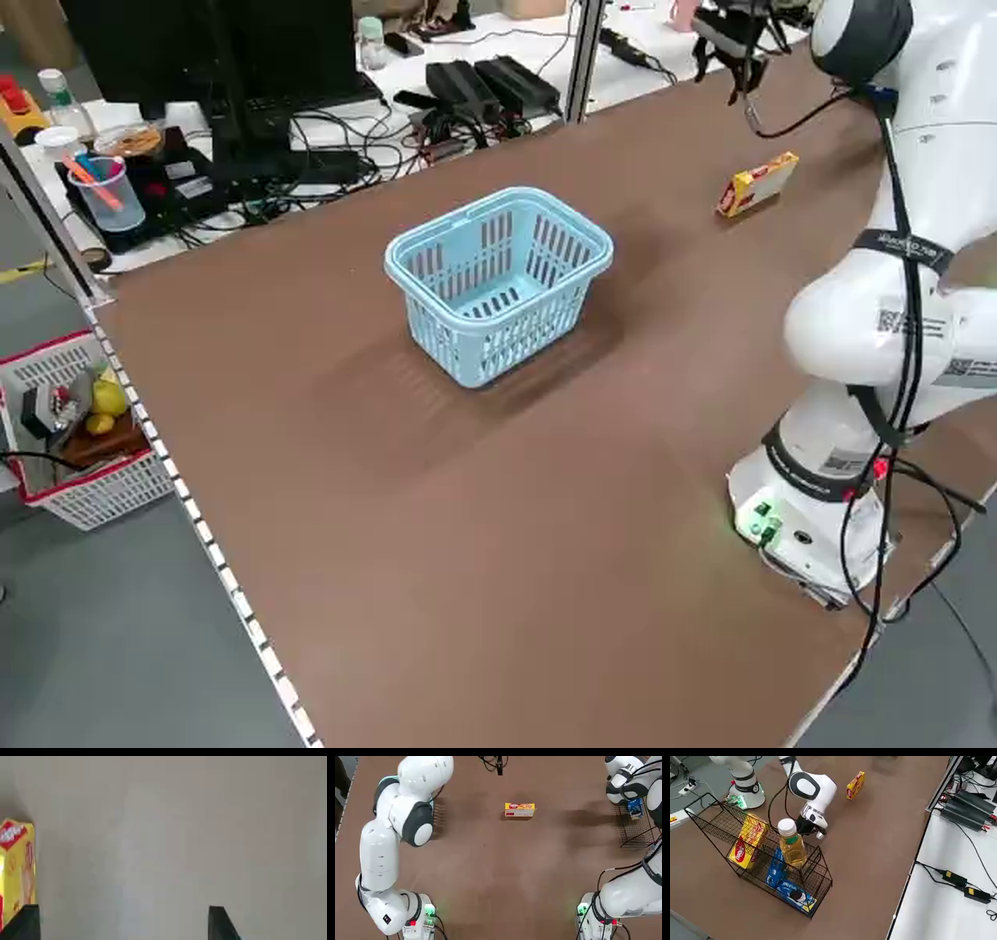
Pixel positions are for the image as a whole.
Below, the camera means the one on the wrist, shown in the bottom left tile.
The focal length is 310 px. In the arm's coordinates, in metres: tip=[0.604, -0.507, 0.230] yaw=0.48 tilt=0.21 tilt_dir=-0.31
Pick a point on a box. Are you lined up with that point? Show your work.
Box: pixel (1, 879)
Going straight down, the gripper lands at: (110, 802)
Error right in the picture ≈ -0.107 m
Error up in the picture ≈ -0.048 m
Picture right, in the arm's axes = (cos(yaw), sin(yaw)) = (cos(0.48), sin(0.48)) = (0.887, 0.462)
Picture up, in the arm's axes = (-sin(yaw), cos(yaw)) = (-0.462, 0.887)
Move = error right × picture right + error up × picture up = -0.107 × (0.887, 0.462) + (-0.048) × (-0.462, 0.887) = (-0.073, -0.092) m
Target = tip + move = (0.604, -0.507) + (-0.073, -0.092) = (0.531, -0.599) m
Length of the move = √((-0.073)² + (-0.092)²) = 0.117 m
Lined up (within 0.02 m)? 0.117 ≥ 0.02, so no
